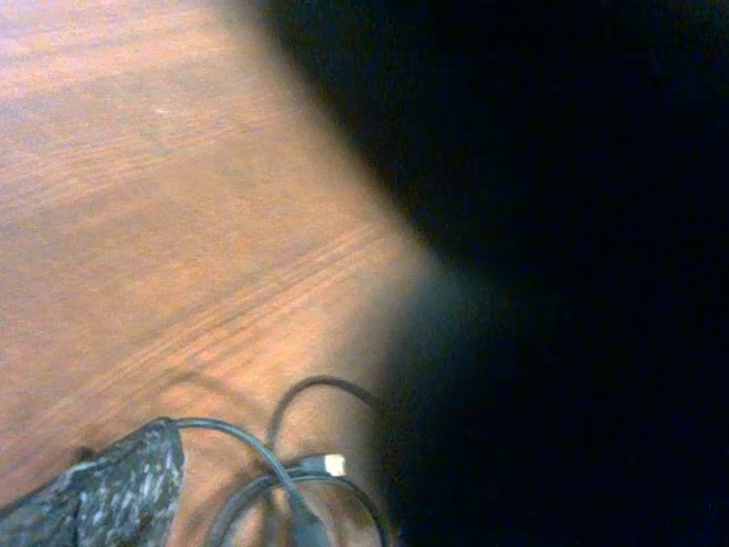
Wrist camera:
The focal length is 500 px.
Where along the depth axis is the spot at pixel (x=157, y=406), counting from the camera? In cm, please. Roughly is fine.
32 centimeters
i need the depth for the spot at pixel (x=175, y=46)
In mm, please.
500 millimeters
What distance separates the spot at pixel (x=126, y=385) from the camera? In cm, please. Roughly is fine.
32 centimeters
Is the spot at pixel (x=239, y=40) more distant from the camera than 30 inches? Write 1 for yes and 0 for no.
0
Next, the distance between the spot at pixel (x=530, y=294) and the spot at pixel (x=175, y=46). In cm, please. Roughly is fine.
44 centimeters
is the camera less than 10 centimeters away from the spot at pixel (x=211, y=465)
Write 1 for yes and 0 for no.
0
